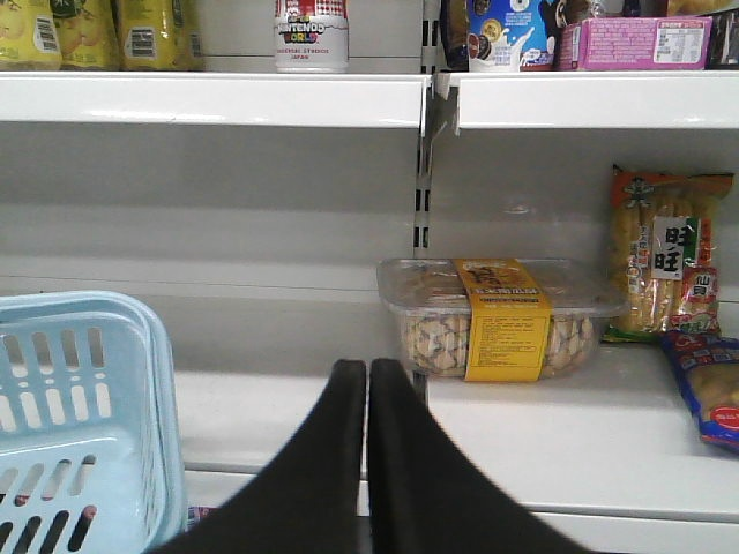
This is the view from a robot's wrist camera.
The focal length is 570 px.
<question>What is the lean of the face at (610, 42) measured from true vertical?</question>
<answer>2 deg</answer>
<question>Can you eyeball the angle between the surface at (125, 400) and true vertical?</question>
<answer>4 deg</answer>
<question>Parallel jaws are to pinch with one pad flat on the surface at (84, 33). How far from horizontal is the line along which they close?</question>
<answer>0 deg</answer>
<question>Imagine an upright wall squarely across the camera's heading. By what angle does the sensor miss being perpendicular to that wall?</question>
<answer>70 deg</answer>
